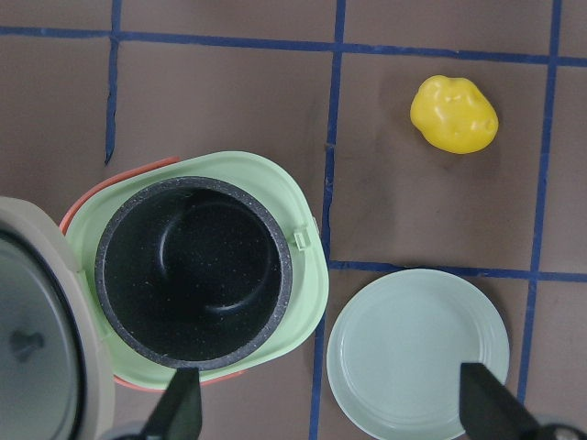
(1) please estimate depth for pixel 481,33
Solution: Maybe 46.4 centimeters.
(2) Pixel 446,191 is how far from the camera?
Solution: Depth: 47.6 centimeters.
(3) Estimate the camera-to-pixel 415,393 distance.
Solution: The camera is 48.8 centimeters from pixel 415,393.
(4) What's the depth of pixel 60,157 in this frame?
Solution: 47.1 centimeters.
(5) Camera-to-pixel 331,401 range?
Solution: Looks like 49.2 centimeters.
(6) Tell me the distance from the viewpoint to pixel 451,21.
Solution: Approximately 46.3 centimeters.
